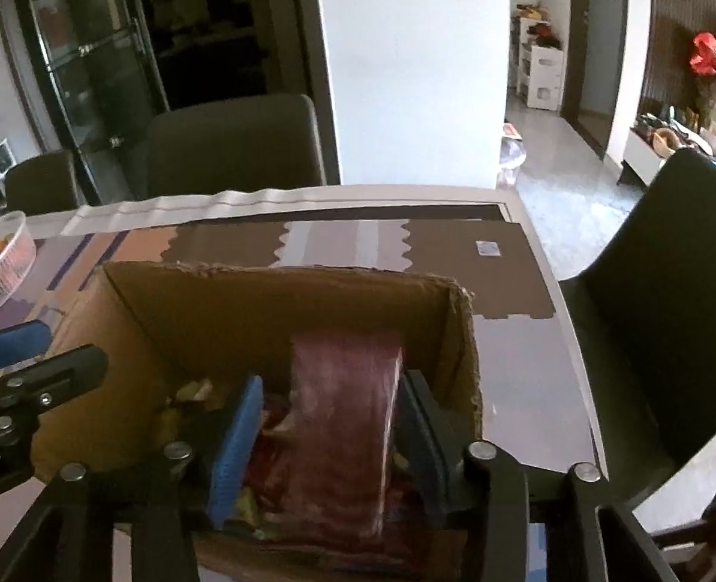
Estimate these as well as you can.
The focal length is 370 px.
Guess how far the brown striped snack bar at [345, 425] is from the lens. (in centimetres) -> about 11.3 centimetres
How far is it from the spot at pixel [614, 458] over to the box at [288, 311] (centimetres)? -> about 56.0 centimetres
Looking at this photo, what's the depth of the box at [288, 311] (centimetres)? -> about 21.5 centimetres
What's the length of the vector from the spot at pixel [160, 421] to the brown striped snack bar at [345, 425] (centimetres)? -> about 24.3 centimetres
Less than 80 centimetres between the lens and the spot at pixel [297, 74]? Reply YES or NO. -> NO
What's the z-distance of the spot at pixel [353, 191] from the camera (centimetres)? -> about 53.8 centimetres
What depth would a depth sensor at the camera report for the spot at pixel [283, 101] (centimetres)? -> about 59.1 centimetres
